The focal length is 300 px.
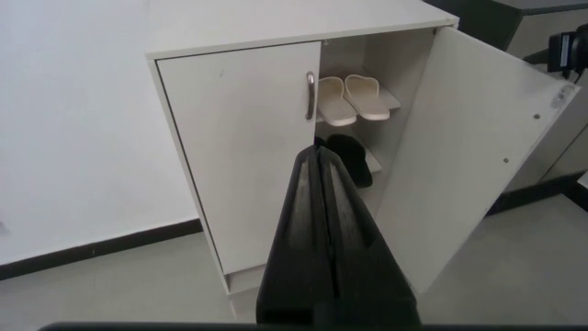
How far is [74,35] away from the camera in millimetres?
570

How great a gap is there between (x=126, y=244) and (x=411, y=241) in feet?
2.837

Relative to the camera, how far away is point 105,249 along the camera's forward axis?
3.124 feet

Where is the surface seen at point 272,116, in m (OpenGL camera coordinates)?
(-0.036, 0.089, -0.499)

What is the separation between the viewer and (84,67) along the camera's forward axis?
23.95 inches

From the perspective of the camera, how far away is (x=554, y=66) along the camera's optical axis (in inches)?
13.69

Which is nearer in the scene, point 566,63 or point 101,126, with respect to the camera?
point 566,63

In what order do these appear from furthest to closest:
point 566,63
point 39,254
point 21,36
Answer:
point 39,254
point 21,36
point 566,63

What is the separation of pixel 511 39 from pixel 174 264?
104.0 cm

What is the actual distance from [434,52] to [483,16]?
0.172 m

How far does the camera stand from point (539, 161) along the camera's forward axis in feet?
3.198

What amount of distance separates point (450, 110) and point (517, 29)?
200 millimetres

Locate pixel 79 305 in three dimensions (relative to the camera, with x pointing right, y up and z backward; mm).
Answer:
(-623, -393, -865)

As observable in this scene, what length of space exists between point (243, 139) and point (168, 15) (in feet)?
0.740

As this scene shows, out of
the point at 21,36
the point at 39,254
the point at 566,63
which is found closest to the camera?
the point at 566,63

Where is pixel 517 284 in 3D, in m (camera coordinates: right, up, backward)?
(0.731, -0.374, -0.980)

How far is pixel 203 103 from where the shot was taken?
0.439m

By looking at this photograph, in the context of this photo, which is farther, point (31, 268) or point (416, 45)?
point (31, 268)

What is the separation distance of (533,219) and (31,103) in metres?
1.576

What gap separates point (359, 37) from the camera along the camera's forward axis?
2.449 ft

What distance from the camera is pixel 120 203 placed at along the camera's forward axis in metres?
0.863

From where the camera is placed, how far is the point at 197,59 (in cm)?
39.6

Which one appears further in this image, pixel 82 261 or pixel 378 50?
pixel 82 261
